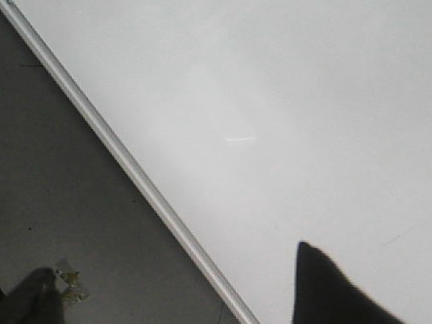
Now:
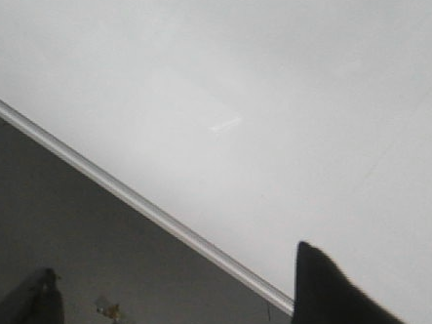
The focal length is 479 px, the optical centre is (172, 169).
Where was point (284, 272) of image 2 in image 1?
[264, 301]
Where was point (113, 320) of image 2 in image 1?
[68, 286]
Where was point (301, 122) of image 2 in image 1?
[335, 168]
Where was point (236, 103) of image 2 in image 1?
[278, 129]
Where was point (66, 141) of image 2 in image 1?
[97, 108]
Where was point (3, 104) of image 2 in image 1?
[47, 52]
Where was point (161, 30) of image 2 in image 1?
[231, 36]
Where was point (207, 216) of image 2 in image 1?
[209, 224]
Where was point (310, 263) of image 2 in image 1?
on the gripper
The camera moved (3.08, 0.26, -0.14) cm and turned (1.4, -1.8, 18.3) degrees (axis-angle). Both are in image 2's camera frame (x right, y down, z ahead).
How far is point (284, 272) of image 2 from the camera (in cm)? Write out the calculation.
In image 1: (264, 301)
Lens distortion: small
With the camera's turn undone = (264, 301) rotated by (-1.4, 1.8, -18.3) degrees = (319, 276)
Shift in x = 319 - 284 = 35 px
Pixels from centre = 319 - 172 = 147 px
Depth = (focal length · move right - pixels from centre · move ahead) / shift = (479 · 3.08 - 147 · (-0.14)) / 35 = (1475.32 - (-20.58)) / 35 = 1495.9 / 35 = 42.7 cm
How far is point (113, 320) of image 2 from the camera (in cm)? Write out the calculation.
In image 1: (68, 286)
Lens distortion: small
With the camera's turn undone = (68, 286) rotated by (-1.4, 1.8, -18.3) degrees = (127, 322)
Shift in x = 127 - 113 = 14 px
Pixels from centre = 127 - 172 = -45 px
Depth = (focal length · move right - pixels from centre · move ahead) / shift = (479 · 3.08 - (-45) · (-0.14)) / 14 = (1475.32 - 6.3) / 14 = 1469.02 / 14 = 104.9 cm
